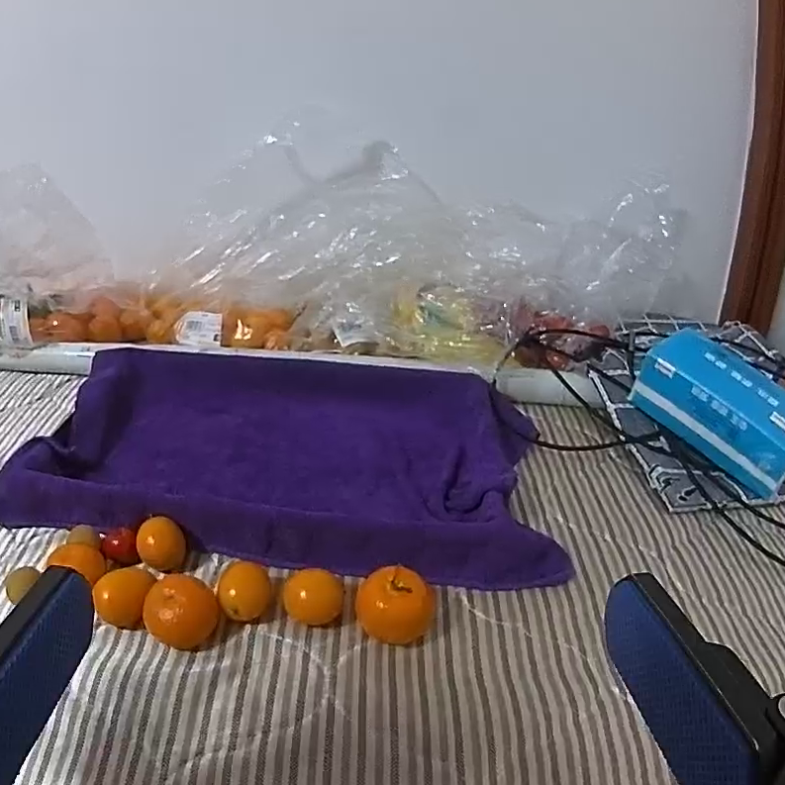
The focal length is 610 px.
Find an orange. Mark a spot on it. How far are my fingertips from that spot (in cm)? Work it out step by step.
Where the fingertips would meet: at (353, 568), depth ~ 12.9 cm
Orange: at (394, 608), depth ~ 31.2 cm
Ahead = object depth - fingertip depth = 31.2 - 12.9 = 18.3 cm
Right of the fingertips ~ 2.3 cm
Down from the fingertips ~ 7.5 cm
Distance = sqrt(ahead**2 + right**2 + down**2) = sqrt(18.3**2 + 2.3**2 + 7.5**2) = 19.9 cm
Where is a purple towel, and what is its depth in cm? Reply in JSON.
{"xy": [284, 460], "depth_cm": 46.9}
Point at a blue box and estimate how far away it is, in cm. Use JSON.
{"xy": [696, 389], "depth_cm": 43.4}
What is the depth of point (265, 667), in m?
0.307
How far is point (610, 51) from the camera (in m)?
0.544
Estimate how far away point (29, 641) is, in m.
0.083
